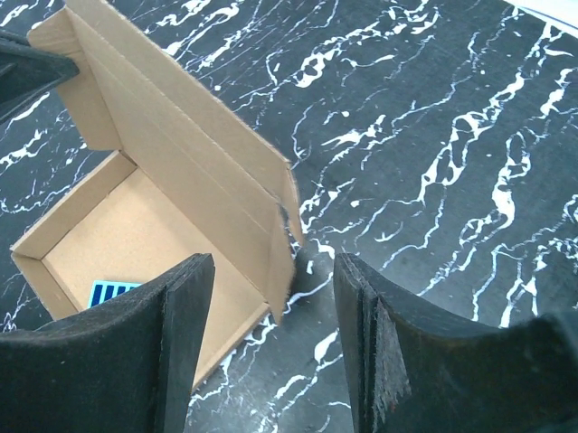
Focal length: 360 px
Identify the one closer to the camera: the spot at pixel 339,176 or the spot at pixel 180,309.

spot at pixel 180,309

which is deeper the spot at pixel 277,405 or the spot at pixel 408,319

spot at pixel 277,405

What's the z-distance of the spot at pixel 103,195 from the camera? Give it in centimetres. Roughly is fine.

35

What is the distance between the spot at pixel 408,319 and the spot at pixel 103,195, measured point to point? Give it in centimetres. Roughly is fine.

34

